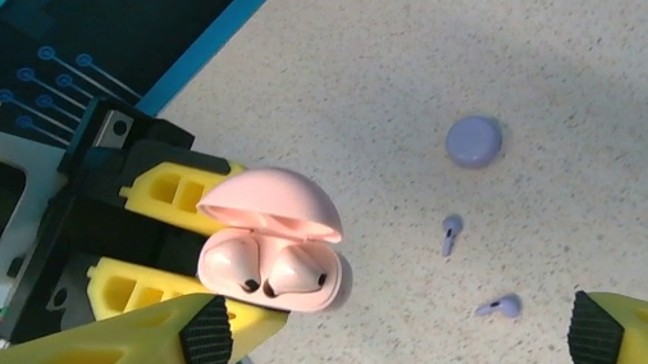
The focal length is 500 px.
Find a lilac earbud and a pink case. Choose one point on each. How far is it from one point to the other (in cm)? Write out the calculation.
Lilac earbud: at (510, 305), depth ~ 38.2 cm
Pink case: at (274, 209), depth ~ 14.6 cm
Difference across the image ~ 16.7 cm
Depth difference = 38.2 - 14.6 = 23.6 cm
Total distance = sqrt(difference across the image**2 + depth difference**2) = sqrt(16.7**2 + 23.6**2) = 28.9 cm
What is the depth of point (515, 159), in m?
0.45
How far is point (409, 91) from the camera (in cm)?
53.0
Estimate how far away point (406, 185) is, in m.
0.48
